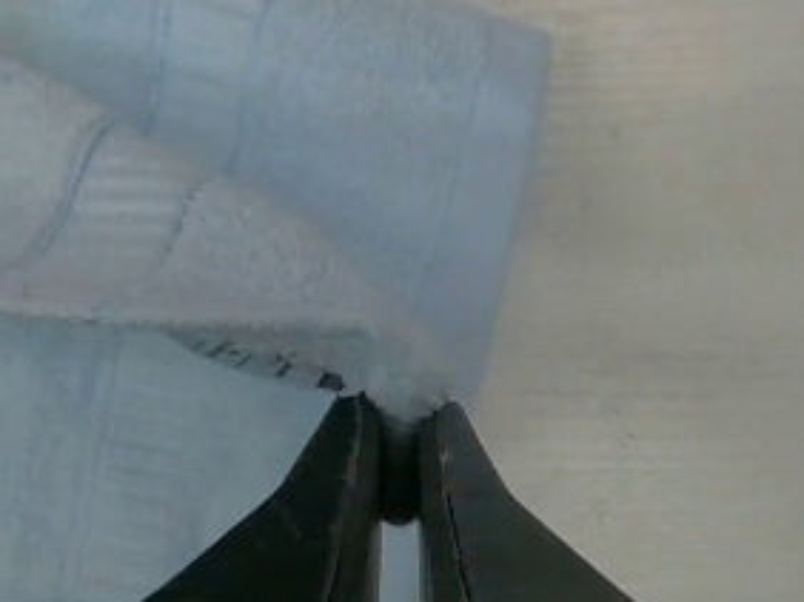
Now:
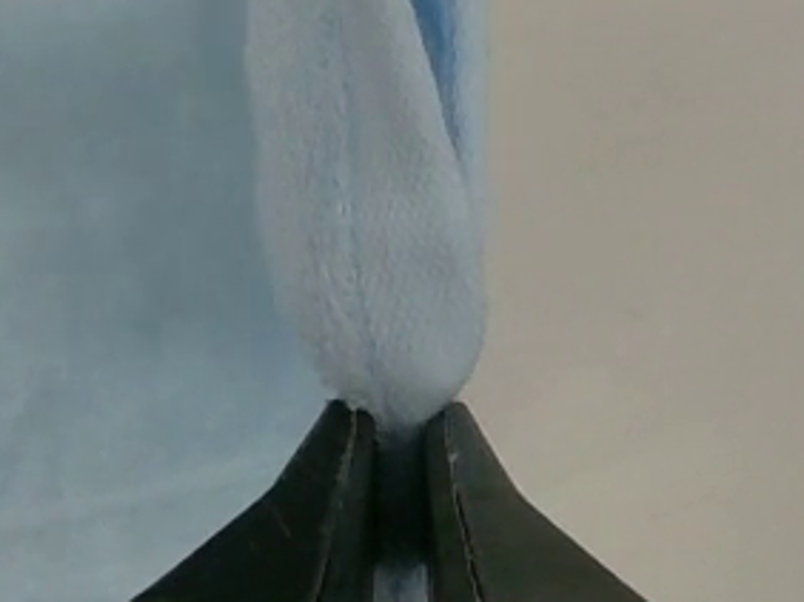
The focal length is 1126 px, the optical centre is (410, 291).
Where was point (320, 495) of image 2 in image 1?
on the gripper
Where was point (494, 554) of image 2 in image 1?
on the gripper
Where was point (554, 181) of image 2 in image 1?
out of view
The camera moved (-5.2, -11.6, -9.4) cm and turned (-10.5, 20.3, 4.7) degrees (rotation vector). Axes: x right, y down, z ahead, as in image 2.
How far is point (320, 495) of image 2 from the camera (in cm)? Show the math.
In image 1: it moves with the camera, so can't triangulate
Estimated depth ≈ 10.7 cm
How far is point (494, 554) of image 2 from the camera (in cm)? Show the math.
In image 1: it moves with the camera, so can't triangulate
Estimated depth ≈ 9.1 cm
